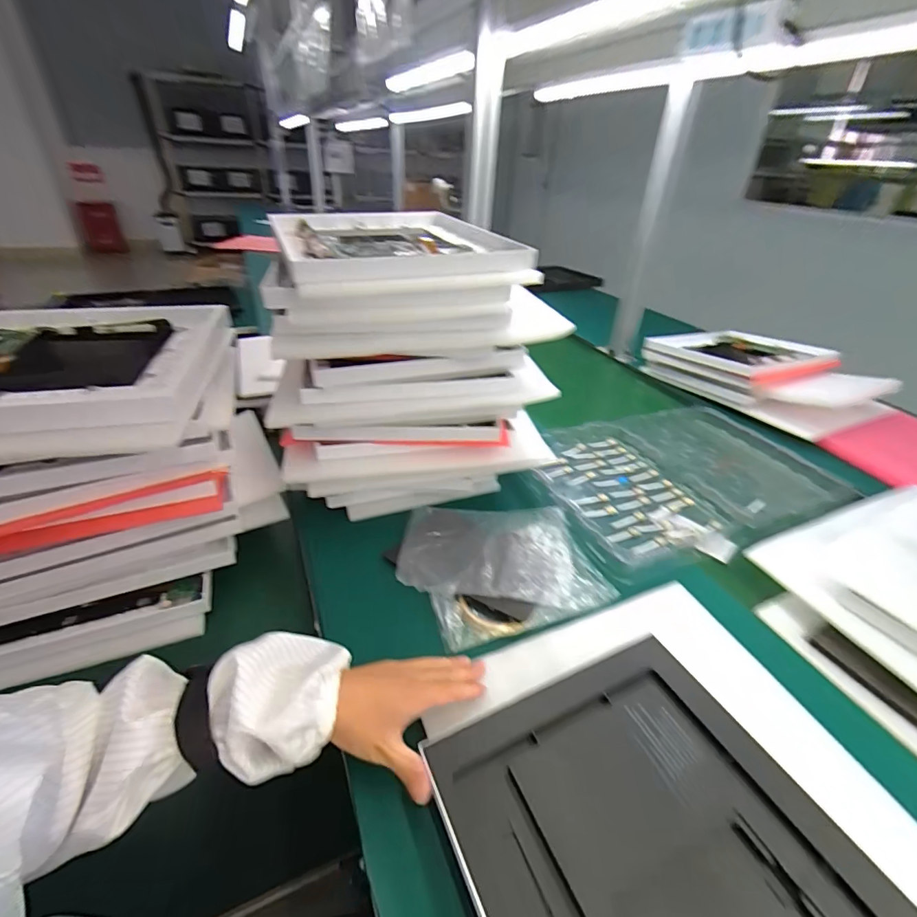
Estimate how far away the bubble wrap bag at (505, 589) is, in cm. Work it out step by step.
Endpoints: (398, 580), (607, 580)
Real span ≈ 25.7 cm
Apparent span = 607 - 398 = 209 px
Focal length ≈ 450 px
Distance from the camera = focal length × real span / apparent span = 450 × 25.7 / 209 = 55.3 cm
